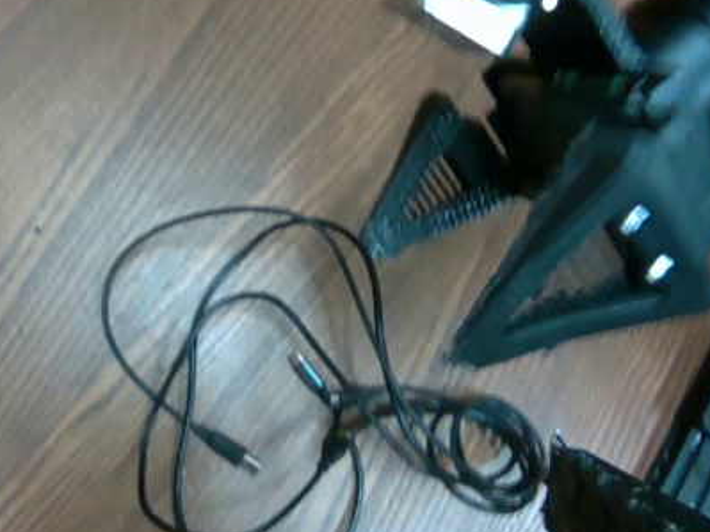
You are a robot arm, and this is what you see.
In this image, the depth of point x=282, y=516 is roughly 38.4 cm.
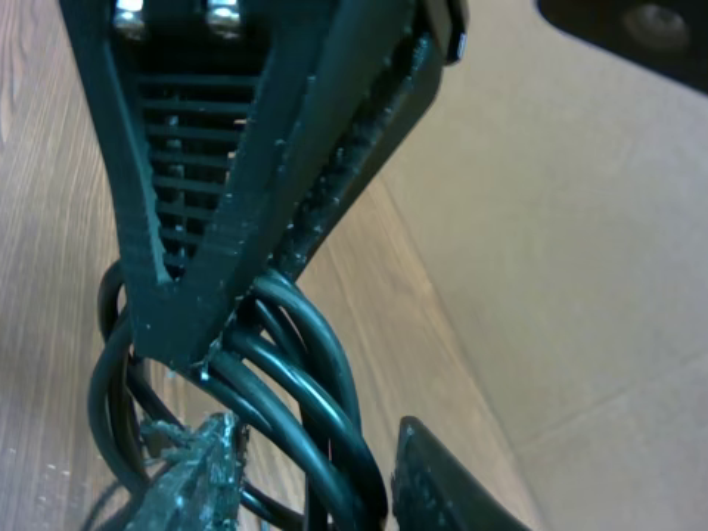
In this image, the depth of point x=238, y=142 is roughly 8.4 cm.
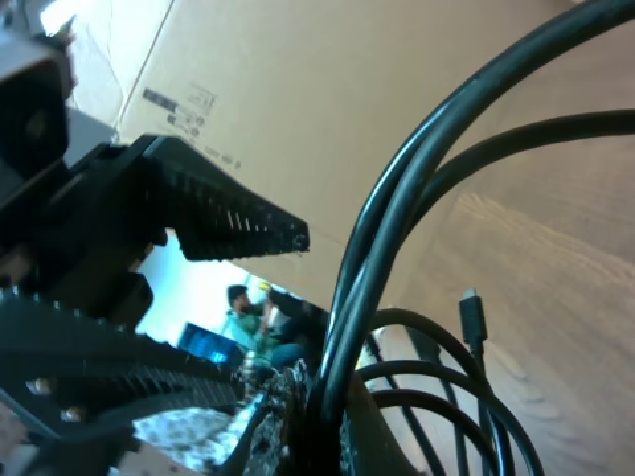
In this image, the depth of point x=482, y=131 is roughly 90.1 cm.
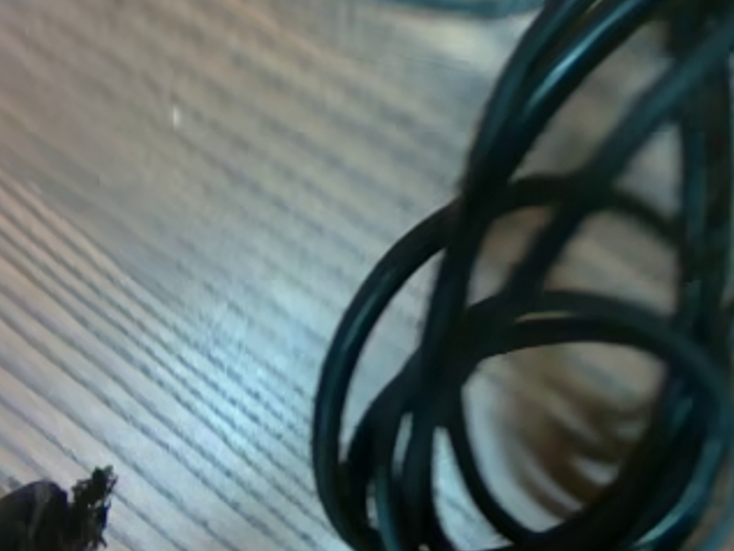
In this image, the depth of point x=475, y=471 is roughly 17.2 cm.
